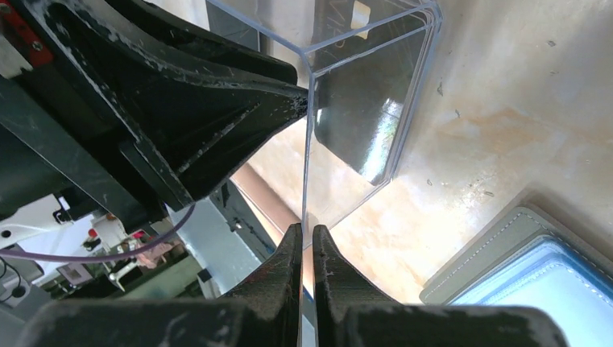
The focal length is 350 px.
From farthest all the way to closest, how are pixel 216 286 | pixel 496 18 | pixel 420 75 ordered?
1. pixel 216 286
2. pixel 420 75
3. pixel 496 18

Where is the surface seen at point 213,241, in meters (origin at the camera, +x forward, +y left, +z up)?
(0.607, 0.160, -0.119)

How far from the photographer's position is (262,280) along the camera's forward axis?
0.09 meters

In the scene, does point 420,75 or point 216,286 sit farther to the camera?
point 216,286

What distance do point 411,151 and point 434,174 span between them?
1.5 cm

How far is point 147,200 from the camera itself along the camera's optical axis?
0.14 meters

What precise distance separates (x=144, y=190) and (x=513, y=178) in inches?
5.61

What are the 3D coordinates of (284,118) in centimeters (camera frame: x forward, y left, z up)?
(17.0, 1.0, 2.6)

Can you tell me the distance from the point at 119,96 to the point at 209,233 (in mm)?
509

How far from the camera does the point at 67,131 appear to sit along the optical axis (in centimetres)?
10.5

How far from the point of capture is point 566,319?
0.12 meters

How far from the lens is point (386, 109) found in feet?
0.47

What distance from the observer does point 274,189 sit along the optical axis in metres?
0.31

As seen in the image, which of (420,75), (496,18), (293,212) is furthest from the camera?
(293,212)

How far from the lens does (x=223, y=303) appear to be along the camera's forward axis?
3.3 centimetres

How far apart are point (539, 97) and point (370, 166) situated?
0.08m

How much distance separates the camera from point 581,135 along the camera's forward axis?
102 mm

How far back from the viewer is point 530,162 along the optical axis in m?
0.12

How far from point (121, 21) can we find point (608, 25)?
0.13 meters

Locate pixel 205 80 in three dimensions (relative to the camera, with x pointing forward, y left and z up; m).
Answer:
(0.125, 0.035, 0.033)

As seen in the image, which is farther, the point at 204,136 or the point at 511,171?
the point at 204,136

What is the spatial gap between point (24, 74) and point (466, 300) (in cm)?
18.7

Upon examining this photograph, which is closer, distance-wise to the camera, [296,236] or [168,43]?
[296,236]
